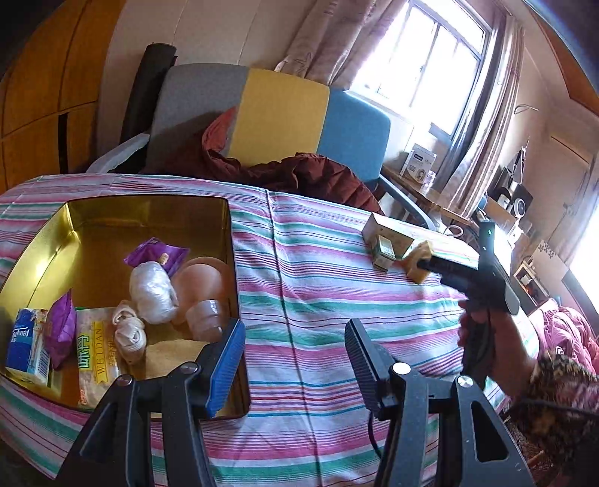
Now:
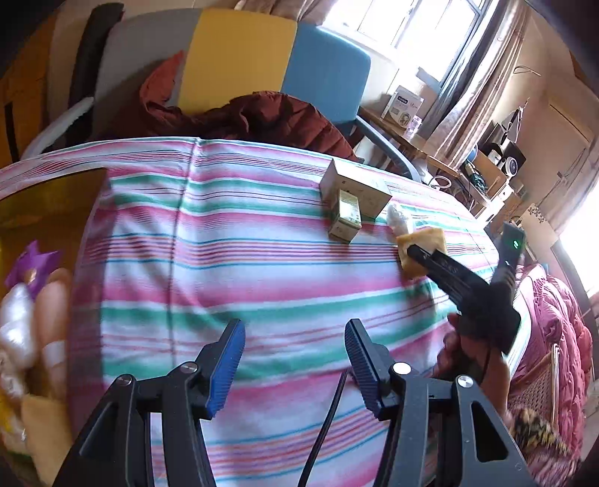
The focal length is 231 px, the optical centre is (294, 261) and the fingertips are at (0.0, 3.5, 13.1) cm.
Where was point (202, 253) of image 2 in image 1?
[295, 269]
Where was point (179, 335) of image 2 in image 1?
[290, 315]
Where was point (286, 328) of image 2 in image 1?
[357, 315]
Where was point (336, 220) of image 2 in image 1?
[378, 255]
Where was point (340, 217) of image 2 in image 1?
[381, 252]
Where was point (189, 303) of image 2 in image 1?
[293, 296]
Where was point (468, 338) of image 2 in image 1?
[475, 312]
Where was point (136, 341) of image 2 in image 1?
[260, 315]
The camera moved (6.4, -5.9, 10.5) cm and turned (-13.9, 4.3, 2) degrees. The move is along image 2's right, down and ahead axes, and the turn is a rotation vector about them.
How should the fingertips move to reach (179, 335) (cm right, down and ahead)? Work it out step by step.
Match in image 1: (290, 315)
Lens distortion: too large to triangulate
Depth by eye ~ 15.3 cm
Right of the camera ~ -8.7 cm
Down from the camera ~ 5.6 cm
Offset = (right, down, depth) - fingertips = (-8.7, 5.6, 15.3) - (0.0, 3.5, 13.1) = (-8.7, 2.1, 2.2) cm
Is that point where the fingertips would close? no
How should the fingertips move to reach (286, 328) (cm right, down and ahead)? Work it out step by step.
Match in image 1: (357, 315)
Lens distortion: small
Corrected for the turn = (357, 315) rotated by (13.9, -4.3, -2) degrees = (338, 256)
Parallax in y = 256 - 328 = -72 px
Pixels from centre = 256 - 261 = -5 px
Depth = (focal length * move down - pixels from centre * move ahead) / parallax = (231 * (-5.9) - (-5) * 10.5) / (-72) = (-1362.9 - (-52.5)) / (-72) = -1310.4 / (-72) = 18.2 cm
Right of the camera = (x - centre x) * depth / focal length = (286 - 294) * 18.2 / 231 = -0.6 cm
Down from the camera = (y - centre y) * depth / focal length = (328 - 261) * 18.2 / 231 = 5.3 cm
Offset = (right, down, depth) - fingertips = (-0.6, 5.3, 18.2) - (0.0, 3.5, 13.1) = (-0.6, 1.8, 5.1) cm
Is that point where the fingertips would close? no
